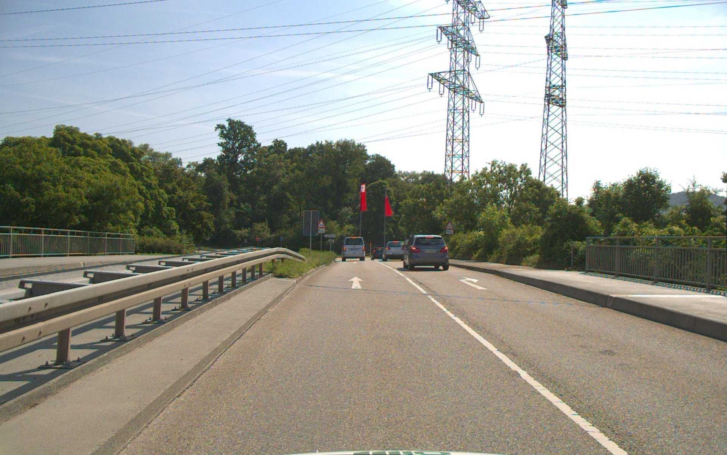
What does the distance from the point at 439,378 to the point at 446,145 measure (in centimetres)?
6952

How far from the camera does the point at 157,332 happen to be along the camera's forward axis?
761 cm

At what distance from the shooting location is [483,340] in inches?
349

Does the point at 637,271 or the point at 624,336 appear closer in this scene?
the point at 624,336

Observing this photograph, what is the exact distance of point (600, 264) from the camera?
824 inches

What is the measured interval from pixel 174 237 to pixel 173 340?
52.0 m

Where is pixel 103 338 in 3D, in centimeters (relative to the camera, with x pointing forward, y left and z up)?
(706, 307, -126)

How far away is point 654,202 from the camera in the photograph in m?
24.1

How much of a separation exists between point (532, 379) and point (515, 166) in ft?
178

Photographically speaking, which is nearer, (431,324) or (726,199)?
(431,324)

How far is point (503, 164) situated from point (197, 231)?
36.8m

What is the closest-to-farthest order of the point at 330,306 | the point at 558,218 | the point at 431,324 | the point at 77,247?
1. the point at 431,324
2. the point at 330,306
3. the point at 558,218
4. the point at 77,247

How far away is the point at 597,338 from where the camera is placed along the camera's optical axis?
29.7 ft

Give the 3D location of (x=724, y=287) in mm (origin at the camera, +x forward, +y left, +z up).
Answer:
(13981, -8107, -1387)

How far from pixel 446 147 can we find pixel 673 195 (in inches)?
2014

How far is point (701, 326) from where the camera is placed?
9.57 m

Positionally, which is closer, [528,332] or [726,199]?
[528,332]

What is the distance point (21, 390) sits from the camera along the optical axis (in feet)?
15.3

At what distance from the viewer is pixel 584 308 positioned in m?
12.6

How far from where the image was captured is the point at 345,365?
23.4 ft

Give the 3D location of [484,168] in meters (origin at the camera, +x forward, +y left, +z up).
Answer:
(57.78, -10.84, 4.98)

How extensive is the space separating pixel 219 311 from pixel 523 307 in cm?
625

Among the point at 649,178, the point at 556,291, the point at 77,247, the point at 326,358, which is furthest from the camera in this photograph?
the point at 77,247
